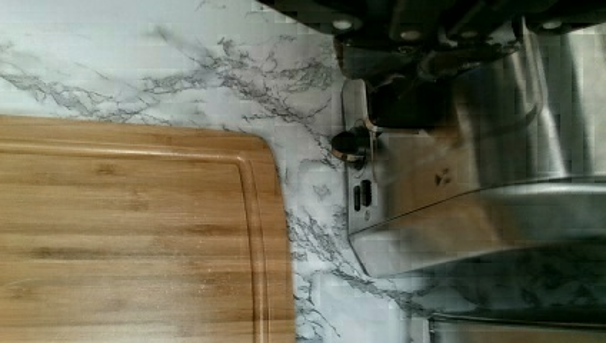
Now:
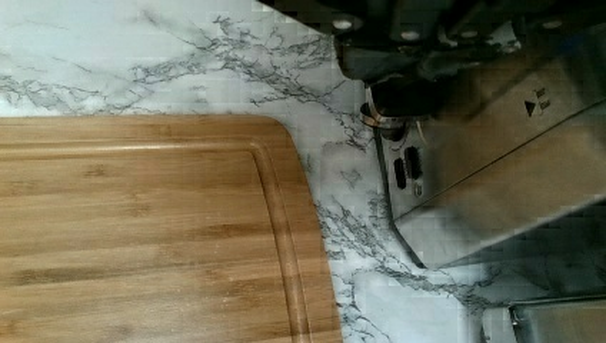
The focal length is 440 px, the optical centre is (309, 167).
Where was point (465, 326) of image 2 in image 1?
[400, 326]
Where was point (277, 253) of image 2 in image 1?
[250, 252]
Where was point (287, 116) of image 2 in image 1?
[273, 133]
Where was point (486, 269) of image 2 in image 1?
[425, 281]
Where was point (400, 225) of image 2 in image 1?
[353, 240]
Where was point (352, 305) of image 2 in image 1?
[308, 299]
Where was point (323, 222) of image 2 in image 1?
[292, 228]
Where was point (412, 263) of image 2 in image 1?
[362, 270]
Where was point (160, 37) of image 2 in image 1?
[170, 53]
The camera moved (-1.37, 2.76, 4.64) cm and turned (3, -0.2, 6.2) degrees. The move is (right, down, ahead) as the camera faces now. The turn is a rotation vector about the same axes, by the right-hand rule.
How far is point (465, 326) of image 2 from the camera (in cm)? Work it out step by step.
Match in image 1: (400, 326)
Lens distortion: small
Without the rotation = (400, 326) rotated by (-3, 0.2, -6.2) degrees = (422, 341)
Parallax in x = 422 - 465 = -43 px
Pixels from centre = 422 - 309 = 113 px
Depth = (focal length × move right - pixels from centre × move ahead) / parallax = (440 × (-1.37) - 113 × 4.64) / (-43) = (-602.8 - 524.32) / (-43) = -1127.12 / (-43) = 26.2 cm
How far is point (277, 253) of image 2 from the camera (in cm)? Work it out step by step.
Match in image 1: (250, 252)
Lens distortion: small
Without the rotation = (250, 252) rotated by (-3, 0.2, -6.2) degrees = (262, 282)
Parallax in y = 282 - 253 = 29 px
Pixels from centre = 282 - 167 = 115 px
Depth = (focal length × move down - pixels from centre × move ahead) / parallax = (440 × 2.76 - 115 × 4.64) / 29 = (1214.4 - 533.6) / 29 = 680.8 / 29 = 23.5 cm
